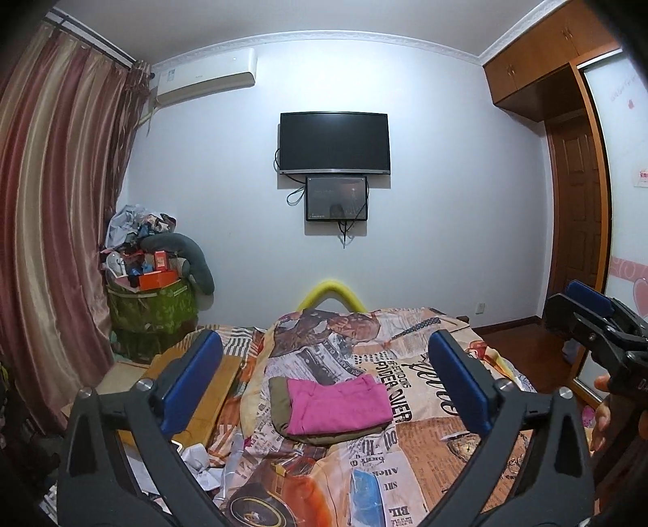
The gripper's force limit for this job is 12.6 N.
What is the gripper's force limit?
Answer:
The gripper's force limit is 12.6 N.
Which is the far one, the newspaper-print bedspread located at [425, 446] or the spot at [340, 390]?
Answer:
The spot at [340, 390] lies farther out.
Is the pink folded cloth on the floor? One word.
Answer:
No
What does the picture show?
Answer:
A bedroom with folded clothes on a newspaper-print bedspread, two screens on a white wall, a striped curtain and gripper arms in the foreground.
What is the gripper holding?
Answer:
Nothing
